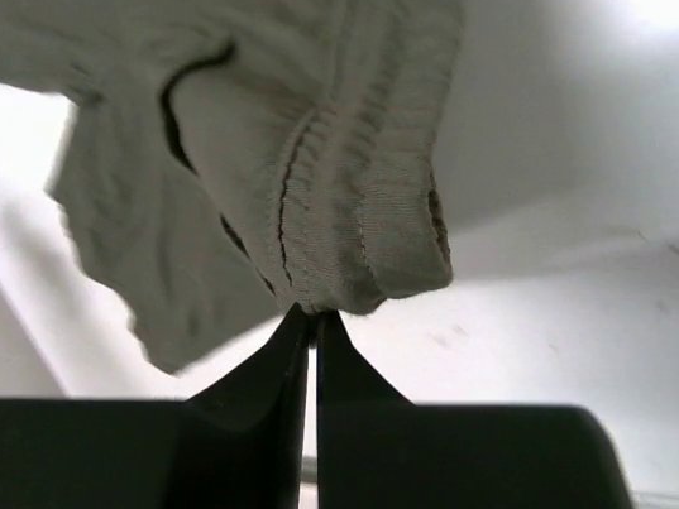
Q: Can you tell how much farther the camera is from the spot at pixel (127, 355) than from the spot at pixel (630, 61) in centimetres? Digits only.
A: 40.3
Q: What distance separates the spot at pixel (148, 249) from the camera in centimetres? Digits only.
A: 41.6
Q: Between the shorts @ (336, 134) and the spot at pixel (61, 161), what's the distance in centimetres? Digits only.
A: 37.4
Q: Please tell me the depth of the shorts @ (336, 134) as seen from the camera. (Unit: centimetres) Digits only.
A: 16.5
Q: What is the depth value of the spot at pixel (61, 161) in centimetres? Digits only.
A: 44.0
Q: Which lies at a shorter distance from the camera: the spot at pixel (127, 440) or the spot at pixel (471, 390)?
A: spot at pixel (127, 440)
